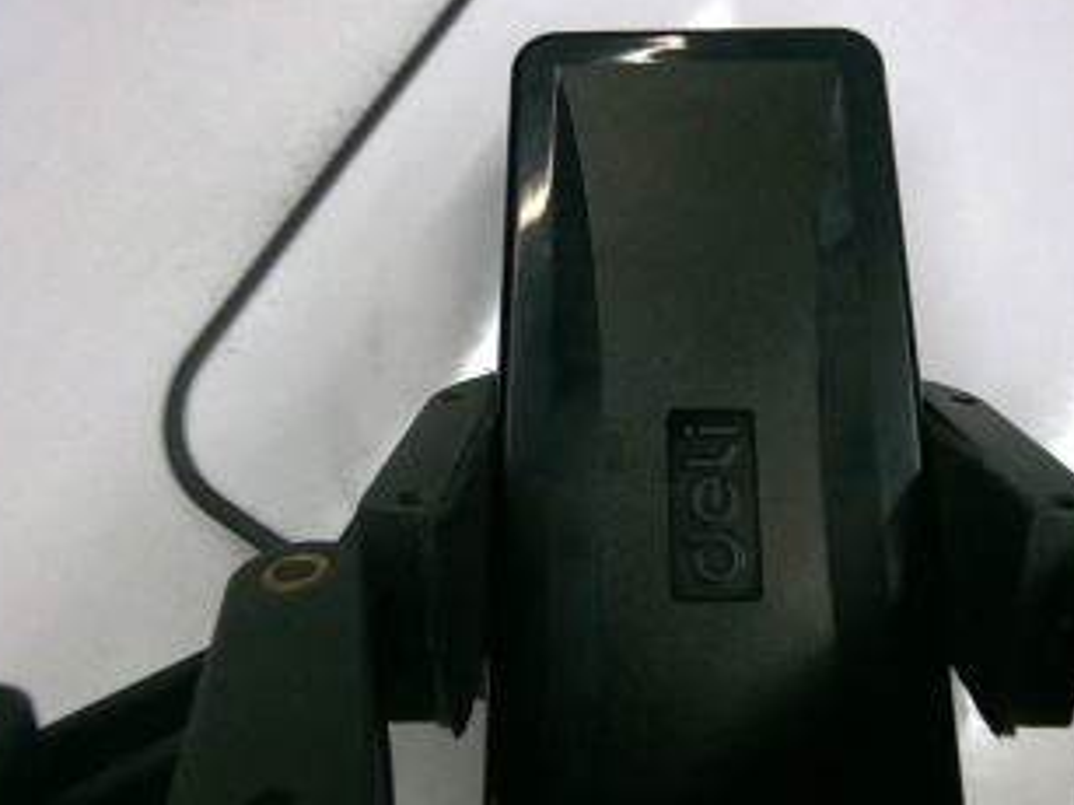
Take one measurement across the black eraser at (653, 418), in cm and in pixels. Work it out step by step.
Real size ≈ 4.2 cm
Opposite edges: (505, 418), (914, 418)
Apparent size = 914 - 505 = 409 px
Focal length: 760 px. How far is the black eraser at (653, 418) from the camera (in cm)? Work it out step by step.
Depth = focal length * real size / apparent size = 760 * 4.2 / 409 = 7.8 cm
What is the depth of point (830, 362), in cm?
7.9
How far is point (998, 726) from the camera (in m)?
0.07
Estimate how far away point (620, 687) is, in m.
0.07
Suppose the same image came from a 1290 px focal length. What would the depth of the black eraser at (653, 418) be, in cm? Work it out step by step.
Depth = focal length * real size / apparent size = 1290 * 4.2 / 409 = 13.2 cm
